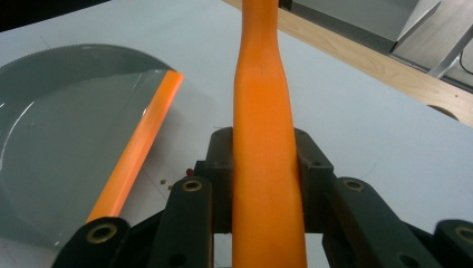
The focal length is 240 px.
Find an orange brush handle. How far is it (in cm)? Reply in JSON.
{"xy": [268, 221], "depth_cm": 7.3}
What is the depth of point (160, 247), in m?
0.050
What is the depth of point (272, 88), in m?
0.105
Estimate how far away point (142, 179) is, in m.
0.226
